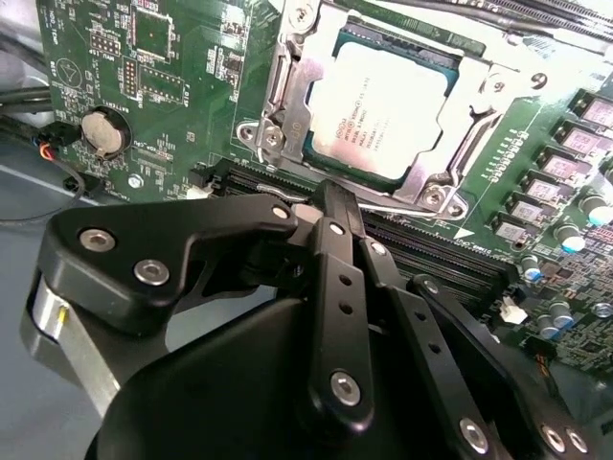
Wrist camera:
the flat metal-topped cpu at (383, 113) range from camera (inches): 5
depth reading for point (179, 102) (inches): 6
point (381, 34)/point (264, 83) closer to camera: point (381, 34)
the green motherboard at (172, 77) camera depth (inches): 6
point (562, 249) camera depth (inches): 6
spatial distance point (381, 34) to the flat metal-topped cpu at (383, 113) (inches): 1
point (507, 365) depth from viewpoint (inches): 4
